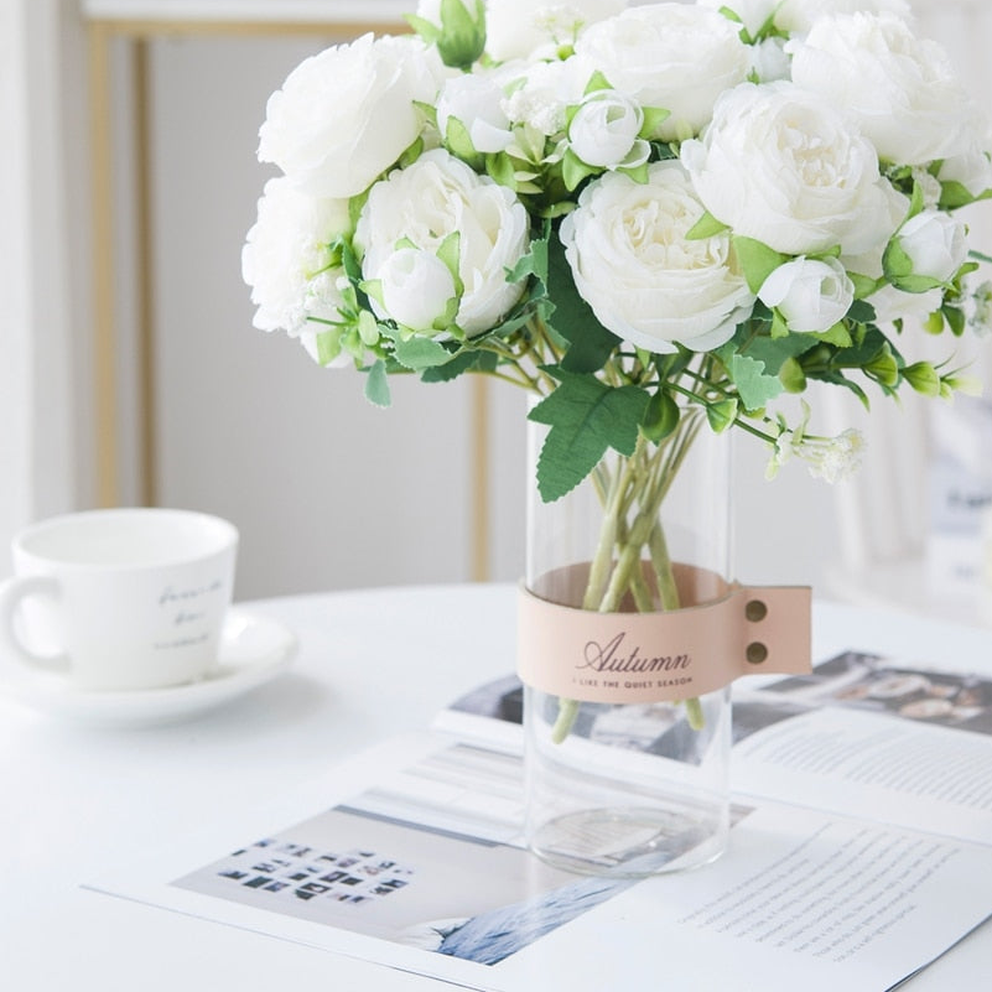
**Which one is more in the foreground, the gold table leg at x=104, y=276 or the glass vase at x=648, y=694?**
The glass vase.

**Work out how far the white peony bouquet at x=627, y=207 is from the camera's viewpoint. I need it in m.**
1.115 m.

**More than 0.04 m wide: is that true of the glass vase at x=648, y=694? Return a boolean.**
True

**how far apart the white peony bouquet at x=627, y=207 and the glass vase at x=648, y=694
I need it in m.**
0.216 m.

